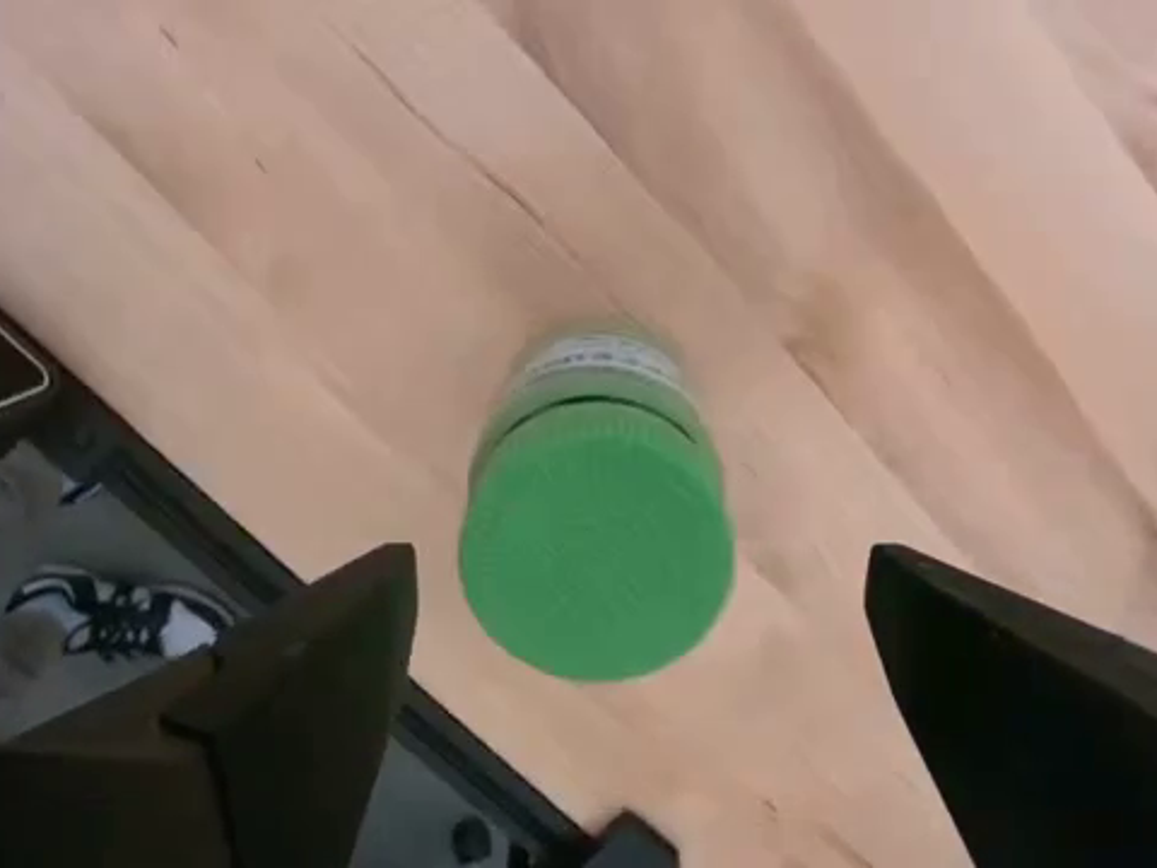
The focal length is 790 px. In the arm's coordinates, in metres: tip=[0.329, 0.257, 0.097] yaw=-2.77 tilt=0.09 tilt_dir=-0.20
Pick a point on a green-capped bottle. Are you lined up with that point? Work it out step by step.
Green-capped bottle: at (598, 531)
Going straight down, the gripper lands at: (648, 536)
Error right in the picture ≈ -0.008 m
Error up in the picture ≈ 0.001 m
Picture right, in the arm's axes = (cos(yaw), sin(yaw)) = (cos(-2.77), sin(-2.77)) = (-0.932, -0.363)
Picture up, in the arm's axes = (-sin(yaw), cos(yaw)) = (0.363, -0.932)
Move = error right × picture right + error up × picture up = -0.008 × (-0.932, -0.363) + 0.001 × (0.363, -0.932) = (0.008, 0.002) m
Target = tip + move = (0.329, 0.257) + (0.008, 0.002) = (0.337, 0.259) m
Length of the move = √(0.008² + 0.002²) = 0.008 m
Lined up (within 0.02 m)? 0.008 < 0.02, so yes
